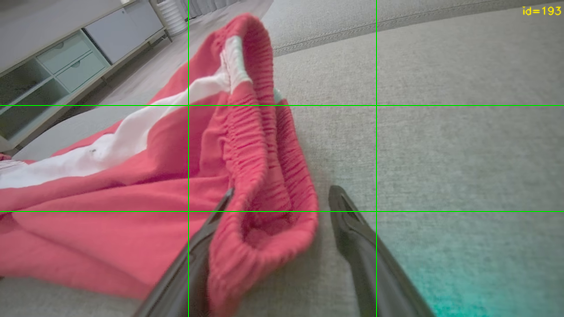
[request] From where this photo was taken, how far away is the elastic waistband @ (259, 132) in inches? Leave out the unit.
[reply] 3.6
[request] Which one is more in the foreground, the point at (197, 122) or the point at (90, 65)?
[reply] point at (197, 122)
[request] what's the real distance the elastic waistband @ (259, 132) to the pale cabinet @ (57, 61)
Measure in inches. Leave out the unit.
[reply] 89.9
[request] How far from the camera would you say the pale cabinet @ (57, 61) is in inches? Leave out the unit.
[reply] 58.2
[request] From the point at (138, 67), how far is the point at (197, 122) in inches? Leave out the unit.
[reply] 108.4
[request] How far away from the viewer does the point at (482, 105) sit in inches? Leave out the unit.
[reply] 4.1
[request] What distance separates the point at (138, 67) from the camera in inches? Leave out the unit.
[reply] 86.1
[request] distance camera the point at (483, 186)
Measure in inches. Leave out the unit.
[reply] 3.2
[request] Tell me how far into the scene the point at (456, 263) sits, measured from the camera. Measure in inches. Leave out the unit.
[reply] 2.7
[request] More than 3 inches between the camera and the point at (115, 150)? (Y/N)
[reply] Y
